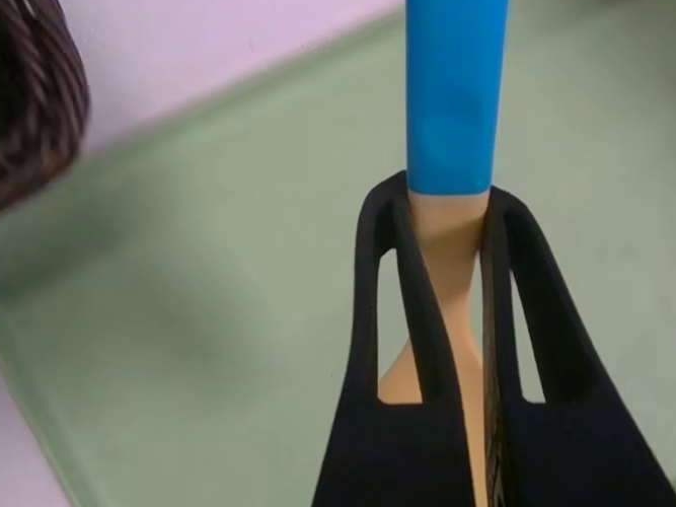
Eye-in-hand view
depth of the spot at (558, 176)
Reply in plain English. 0.314 m or so.
Let me know the depth of the spot at (547, 35). Reply in plain English. 0.319 m.
the depth at the spot at (394, 91)? Reply in plain English. 0.313 m.
From the camera, how far is the spot at (328, 305)? Reply in plain English. Approximately 0.303 m.
I'd like the distance from the camera to the spot at (395, 116). Reply in plain English. I'd say 0.312 m.
In three-dimensional space, how far apart are the spot at (328, 305) and the spot at (103, 315)? Reply in plain English. Somewhere around 0.099 m.
i need the depth for the spot at (103, 315)
Reply in plain English. The spot at (103, 315) sits about 0.298 m away.
